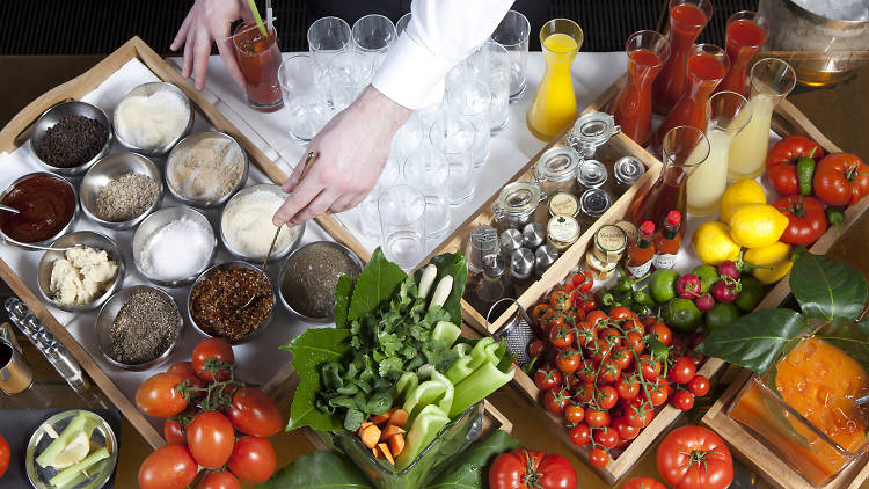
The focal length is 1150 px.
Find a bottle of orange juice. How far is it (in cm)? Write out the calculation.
Location: (555, 80)
Endpoints: (546, 140), (564, 19)
Span in pixels = √((564 - 546)² + (140 - 19)²) = 122 px
True span ≈ 16.0 cm
Depth = focal length · true span / span in pixels = 1150 · 16.0 / 122 = 150.8 cm
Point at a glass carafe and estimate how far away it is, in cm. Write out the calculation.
Location: (720, 141)
Endpoints: (699, 214), (734, 92)
Span in pixels = √((734 - 699)² + (214 - 92)²) = 127 px
True span ≈ 16.2 cm
Depth = focal length · true span / span in pixels = 1150 · 16.2 / 127 = 146.7 cm
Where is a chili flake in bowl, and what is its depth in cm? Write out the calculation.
Location: (231, 301)
Endpoints: (188, 311), (274, 293)
Span in pixels = √((274 - 188)² + (311 - 293)²) = 88 px
True span ≈ 10.7 cm
Depth = focal length · true span / span in pixels = 1150 · 10.7 / 88 = 139.8 cm
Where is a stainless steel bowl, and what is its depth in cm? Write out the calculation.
Location: (112, 314)
Endpoints: (95, 322), (181, 334)
Span in pixels = √((181 - 95)² + (334 - 322)²) = 87 px
True span ≈ 10.8 cm
Depth = focal length · true span / span in pixels = 1150 · 10.8 / 87 = 142.8 cm
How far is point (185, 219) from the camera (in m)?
1.484
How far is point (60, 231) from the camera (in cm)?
147.7
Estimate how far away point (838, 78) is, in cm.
160.8
